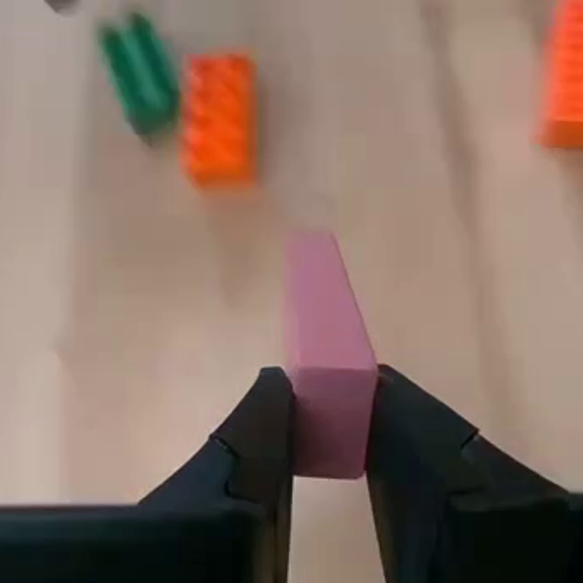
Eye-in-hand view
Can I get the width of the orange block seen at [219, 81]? 3.4 cm
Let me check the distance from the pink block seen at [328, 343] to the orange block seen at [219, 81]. 20.3 cm
